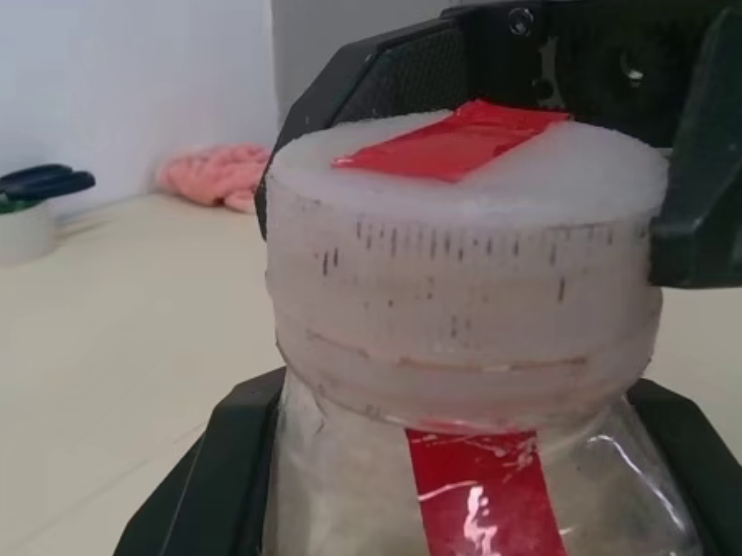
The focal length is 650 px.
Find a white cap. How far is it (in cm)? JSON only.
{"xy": [487, 301], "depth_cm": 5.6}
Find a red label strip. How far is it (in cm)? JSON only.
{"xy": [499, 555], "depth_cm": 5.8}
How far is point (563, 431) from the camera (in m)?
0.063
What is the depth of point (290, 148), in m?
0.068
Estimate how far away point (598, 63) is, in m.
0.123
